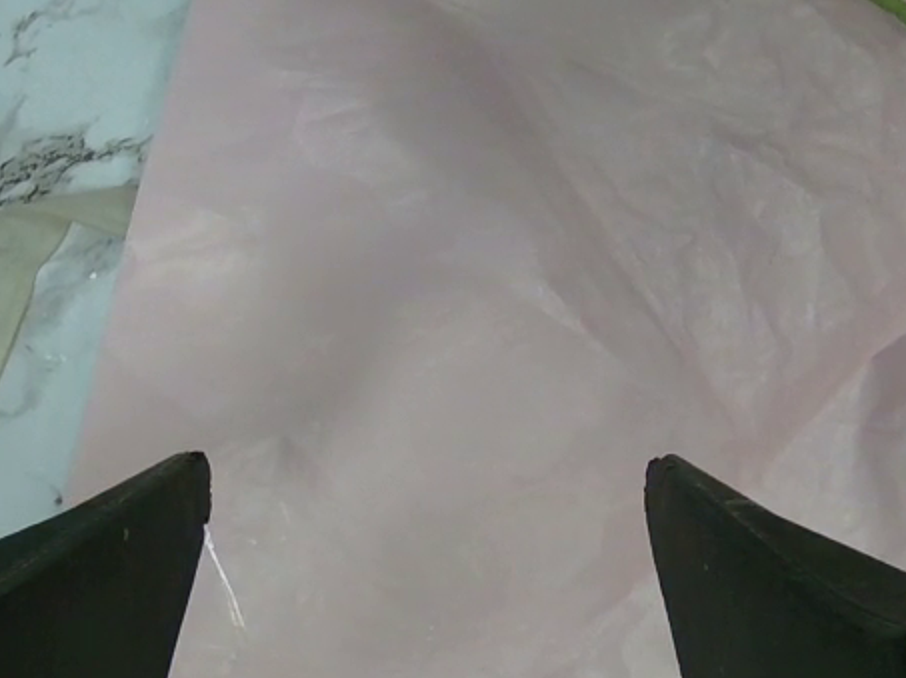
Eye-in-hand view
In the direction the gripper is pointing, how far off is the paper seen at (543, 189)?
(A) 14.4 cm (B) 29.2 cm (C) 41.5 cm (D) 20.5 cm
A
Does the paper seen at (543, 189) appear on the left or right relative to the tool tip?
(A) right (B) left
A
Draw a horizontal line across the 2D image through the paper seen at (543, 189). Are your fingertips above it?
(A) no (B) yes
A
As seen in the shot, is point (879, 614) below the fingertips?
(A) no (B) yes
B
